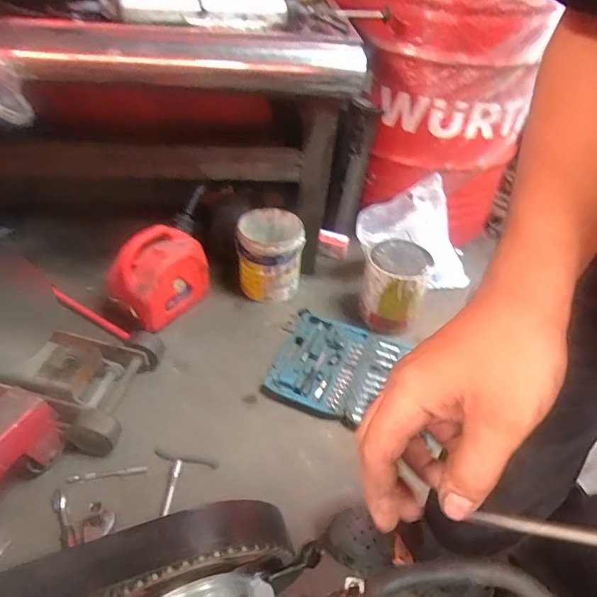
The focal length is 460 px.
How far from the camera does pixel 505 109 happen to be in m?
1.30

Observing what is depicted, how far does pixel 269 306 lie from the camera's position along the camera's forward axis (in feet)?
4.29

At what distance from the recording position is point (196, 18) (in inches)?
39.70

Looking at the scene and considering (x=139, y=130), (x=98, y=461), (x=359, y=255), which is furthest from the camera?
(x=359, y=255)

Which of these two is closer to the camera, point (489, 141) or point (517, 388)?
point (517, 388)

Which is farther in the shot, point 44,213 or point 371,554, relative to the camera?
point 44,213

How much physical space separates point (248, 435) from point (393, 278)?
1.674ft

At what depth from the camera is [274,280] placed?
1.26m

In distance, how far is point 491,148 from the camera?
1.38 m

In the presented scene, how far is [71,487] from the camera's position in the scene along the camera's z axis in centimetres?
87.1

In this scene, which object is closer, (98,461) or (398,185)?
(98,461)

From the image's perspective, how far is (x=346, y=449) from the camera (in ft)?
3.15

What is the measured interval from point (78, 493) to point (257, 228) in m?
0.79

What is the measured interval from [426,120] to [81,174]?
0.95 metres

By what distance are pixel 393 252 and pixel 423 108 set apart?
42.0 cm

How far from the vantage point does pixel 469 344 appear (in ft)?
0.77

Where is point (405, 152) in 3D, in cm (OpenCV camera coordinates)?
(31.6, -43.3, 136.7)

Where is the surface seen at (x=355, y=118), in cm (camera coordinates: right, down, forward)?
(16.2, -51.1, 130.8)

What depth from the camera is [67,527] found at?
2.660ft

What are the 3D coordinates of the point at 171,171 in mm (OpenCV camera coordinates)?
(-310, -310, 1130)

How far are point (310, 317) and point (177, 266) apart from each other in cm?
37.8

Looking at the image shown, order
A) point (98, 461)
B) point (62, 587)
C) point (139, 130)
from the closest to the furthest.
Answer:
point (62, 587) → point (98, 461) → point (139, 130)

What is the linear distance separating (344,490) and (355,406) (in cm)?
19.4
